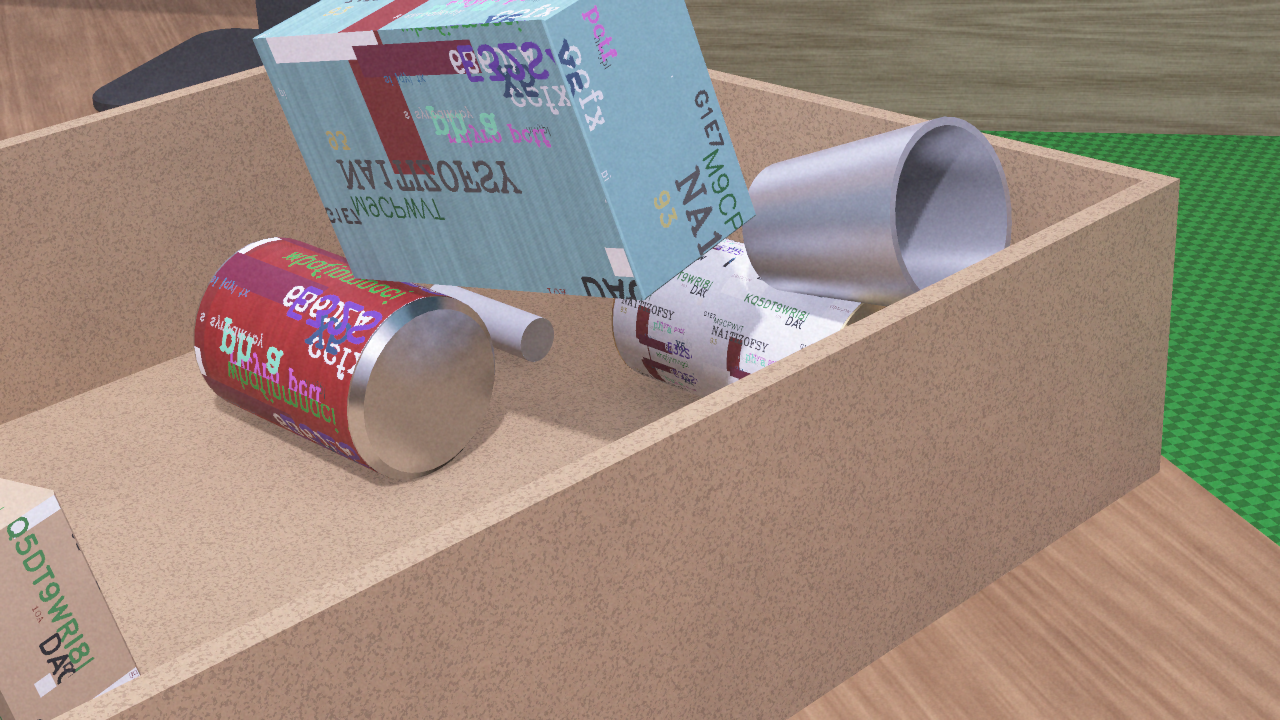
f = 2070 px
How much is the distance from the can at pixel x=345, y=356 to the cup at pixel x=852, y=221? Report lengths in cm.
about 19.8 cm
Tell me the distance from the viewpoint to the can at pixel x=345, y=356. Report lengths in cm.
about 78.2 cm
Out of the cup at pixel x=852, y=221 and pixel x=59, y=172, which is closer in?
the cup at pixel x=852, y=221
What's the distance from my viewpoint to the box at pixel x=511, y=140? Report lengths in cm.
about 69.9 cm
Judging by depth only, is pixel x=119, y=101 nearer to the viewer than pixel x=127, y=586? (yes/no)
no
Which one is more in the foreground, pixel x=269, y=481 or pixel x=1269, y=30?
pixel x=269, y=481
Estimate how far from the lens pixel x=697, y=301 is. Report lengths in cm.
about 83.1 cm
depth from camera for pixel x=644, y=302
Report lengths in cm.
about 84.8 cm
